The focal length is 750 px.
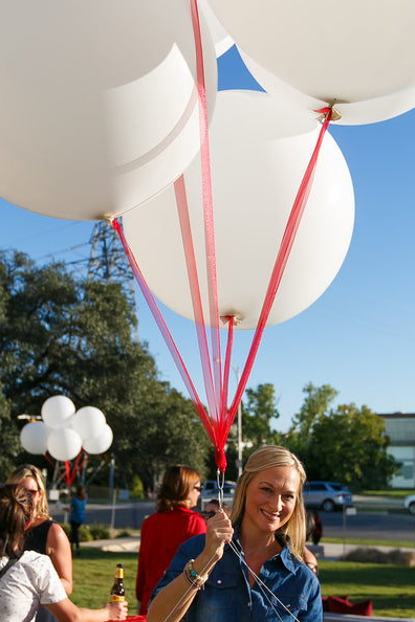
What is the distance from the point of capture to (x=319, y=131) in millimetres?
3247

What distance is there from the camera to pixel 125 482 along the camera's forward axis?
1698 inches

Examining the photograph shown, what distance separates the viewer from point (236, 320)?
334 centimetres

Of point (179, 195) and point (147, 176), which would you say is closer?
point (147, 176)

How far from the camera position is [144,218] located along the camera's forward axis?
329 centimetres

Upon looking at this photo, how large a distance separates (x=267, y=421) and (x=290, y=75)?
42.0 meters

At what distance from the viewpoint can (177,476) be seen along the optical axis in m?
4.41

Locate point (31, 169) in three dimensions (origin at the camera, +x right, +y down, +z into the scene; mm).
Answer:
(-564, -457, 2413)

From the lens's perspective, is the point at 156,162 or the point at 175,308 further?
the point at 175,308

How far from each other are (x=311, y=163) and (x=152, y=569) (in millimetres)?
2732

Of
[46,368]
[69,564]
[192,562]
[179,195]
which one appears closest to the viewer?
[192,562]

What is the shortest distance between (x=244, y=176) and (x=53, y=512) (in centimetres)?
2848

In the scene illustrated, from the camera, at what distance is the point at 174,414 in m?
25.0

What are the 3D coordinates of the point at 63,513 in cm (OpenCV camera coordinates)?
(-523, 734, 2782)

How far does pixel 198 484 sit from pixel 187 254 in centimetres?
196

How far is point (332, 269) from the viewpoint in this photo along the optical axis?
134 inches

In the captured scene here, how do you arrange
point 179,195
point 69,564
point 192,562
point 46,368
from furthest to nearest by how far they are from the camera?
point 46,368 → point 69,564 → point 179,195 → point 192,562

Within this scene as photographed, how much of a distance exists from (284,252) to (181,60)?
0.76m

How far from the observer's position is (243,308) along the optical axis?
3260mm

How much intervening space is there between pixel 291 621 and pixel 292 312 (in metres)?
1.45

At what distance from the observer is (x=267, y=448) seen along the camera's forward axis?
2467 mm

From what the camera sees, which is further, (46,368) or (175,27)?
(46,368)

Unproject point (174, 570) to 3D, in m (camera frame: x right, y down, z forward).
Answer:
(-0.10, 0.79, 2.34)
